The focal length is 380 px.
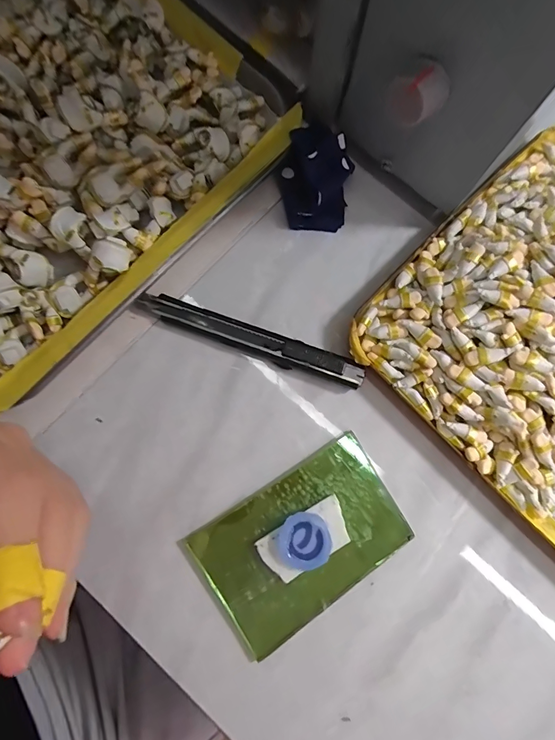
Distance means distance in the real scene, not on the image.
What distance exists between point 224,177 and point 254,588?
0.22 meters

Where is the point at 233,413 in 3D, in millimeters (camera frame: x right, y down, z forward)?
(-25, 25, 215)

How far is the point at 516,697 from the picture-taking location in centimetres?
19.1

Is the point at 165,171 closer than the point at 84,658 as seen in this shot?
Yes

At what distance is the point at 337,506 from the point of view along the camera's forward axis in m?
0.20

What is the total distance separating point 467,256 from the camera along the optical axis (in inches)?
8.21

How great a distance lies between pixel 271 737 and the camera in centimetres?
18.5

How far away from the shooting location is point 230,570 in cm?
19.5

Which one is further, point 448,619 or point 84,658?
point 84,658

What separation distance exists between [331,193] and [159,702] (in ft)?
1.33

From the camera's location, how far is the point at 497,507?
208 millimetres

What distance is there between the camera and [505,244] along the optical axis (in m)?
0.20

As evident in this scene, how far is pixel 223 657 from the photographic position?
191mm

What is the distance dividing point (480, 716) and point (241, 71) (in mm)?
382

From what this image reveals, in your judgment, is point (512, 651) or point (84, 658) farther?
point (84, 658)

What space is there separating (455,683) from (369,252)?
0.778 ft

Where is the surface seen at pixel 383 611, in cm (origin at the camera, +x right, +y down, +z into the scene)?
(5.5, 12.5, 19.7)

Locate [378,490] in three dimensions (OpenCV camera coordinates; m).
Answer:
(0.055, 0.066, 0.208)

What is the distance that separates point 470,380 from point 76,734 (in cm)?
38.6

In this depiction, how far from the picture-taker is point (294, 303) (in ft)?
0.74

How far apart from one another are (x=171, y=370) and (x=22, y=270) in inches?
3.72
